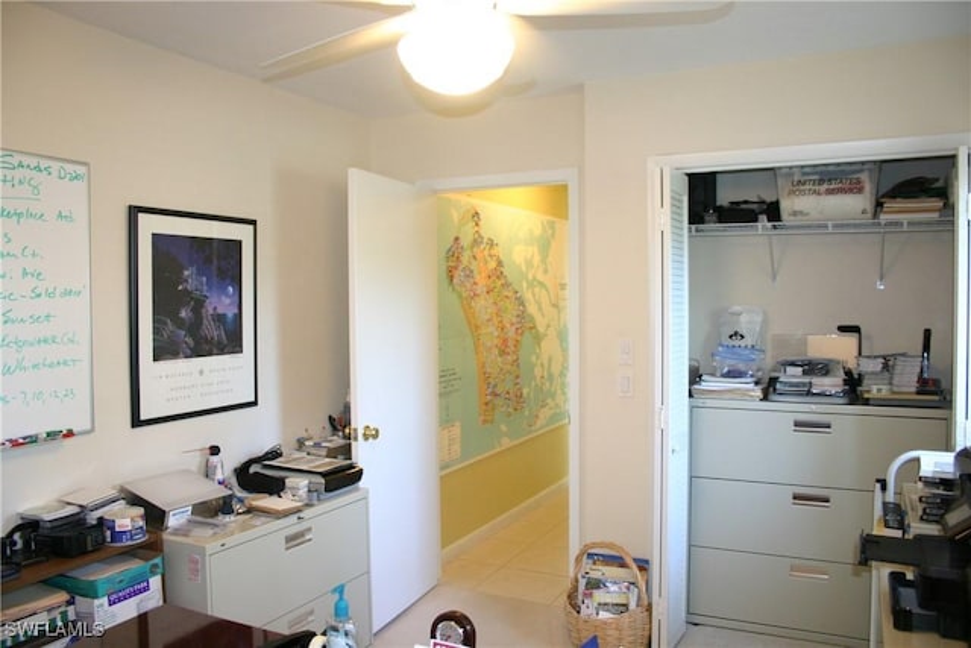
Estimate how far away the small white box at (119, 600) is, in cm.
228.1
